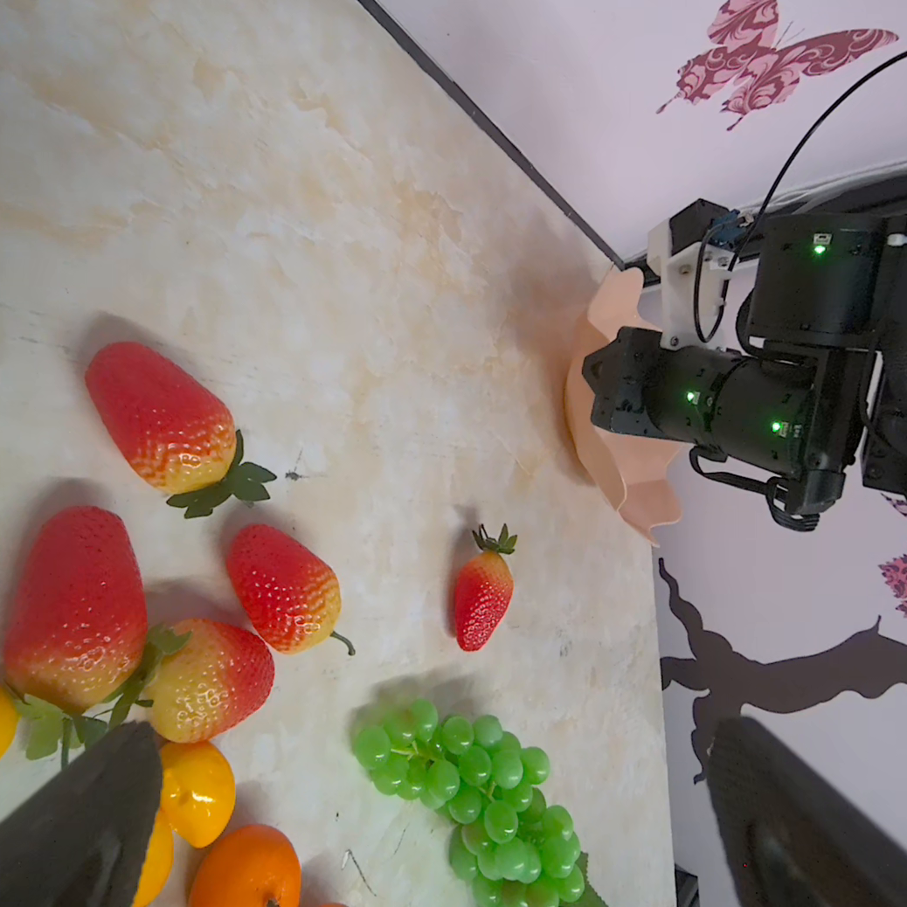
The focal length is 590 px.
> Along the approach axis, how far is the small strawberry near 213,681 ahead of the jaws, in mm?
88 millimetres
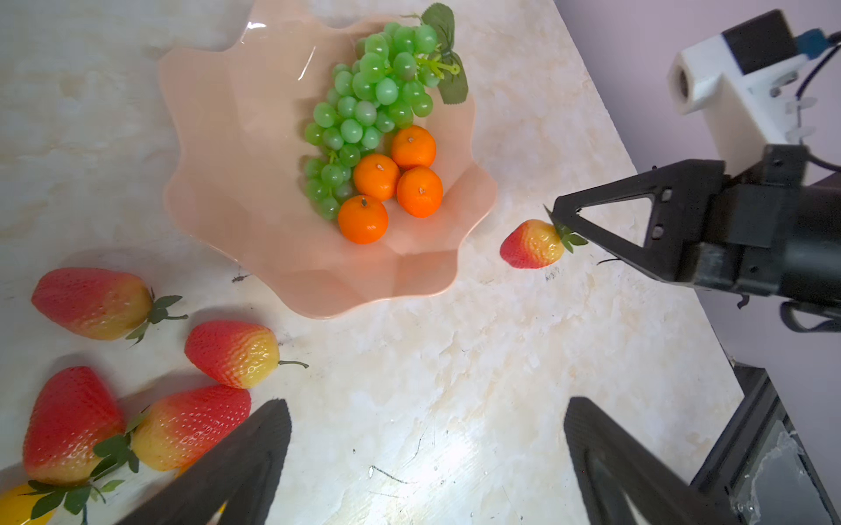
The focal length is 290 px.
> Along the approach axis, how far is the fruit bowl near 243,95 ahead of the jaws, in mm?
197 millimetres
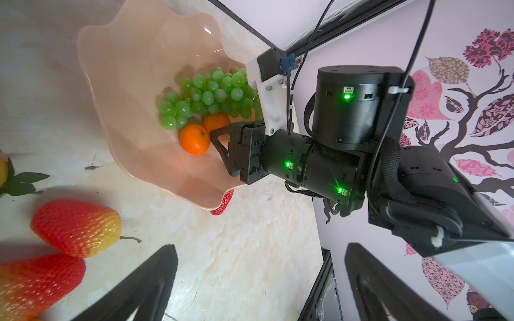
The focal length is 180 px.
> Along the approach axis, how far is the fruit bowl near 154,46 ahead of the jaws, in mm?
197 millimetres
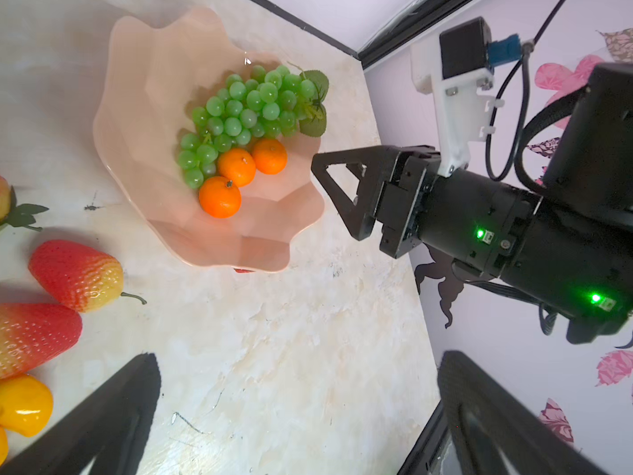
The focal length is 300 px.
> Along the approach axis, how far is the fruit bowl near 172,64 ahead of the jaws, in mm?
270 millimetres
